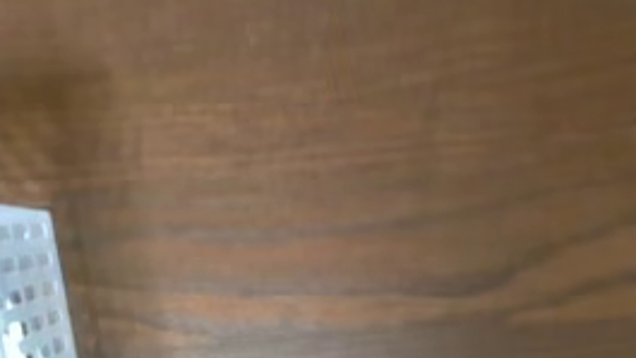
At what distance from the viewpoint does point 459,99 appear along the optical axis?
0.36 m

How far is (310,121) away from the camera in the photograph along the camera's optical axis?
0.37 metres

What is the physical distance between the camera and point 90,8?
380mm

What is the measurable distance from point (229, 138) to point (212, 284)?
2.77 inches

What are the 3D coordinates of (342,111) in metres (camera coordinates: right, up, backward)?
(0.011, 0.031, -0.369)

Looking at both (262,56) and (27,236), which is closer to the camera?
(27,236)

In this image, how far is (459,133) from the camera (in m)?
0.36

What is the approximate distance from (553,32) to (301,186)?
136mm

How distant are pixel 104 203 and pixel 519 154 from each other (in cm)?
19.8

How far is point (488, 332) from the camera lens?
1.182ft

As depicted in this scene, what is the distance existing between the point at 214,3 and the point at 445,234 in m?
0.15

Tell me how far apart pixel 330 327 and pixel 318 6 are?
0.15 metres

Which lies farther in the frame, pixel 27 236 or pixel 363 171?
pixel 363 171

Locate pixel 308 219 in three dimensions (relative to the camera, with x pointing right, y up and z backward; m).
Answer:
(-0.004, -0.020, -0.368)

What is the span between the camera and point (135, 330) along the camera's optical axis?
373 mm

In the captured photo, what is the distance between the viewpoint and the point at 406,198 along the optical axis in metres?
0.36

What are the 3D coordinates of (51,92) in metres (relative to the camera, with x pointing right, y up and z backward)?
(-0.129, 0.041, -0.380)

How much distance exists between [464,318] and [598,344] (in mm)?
63

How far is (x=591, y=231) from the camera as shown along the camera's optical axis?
1.175ft

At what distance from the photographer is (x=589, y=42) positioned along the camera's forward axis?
36.1 cm

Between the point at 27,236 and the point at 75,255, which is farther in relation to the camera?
the point at 75,255
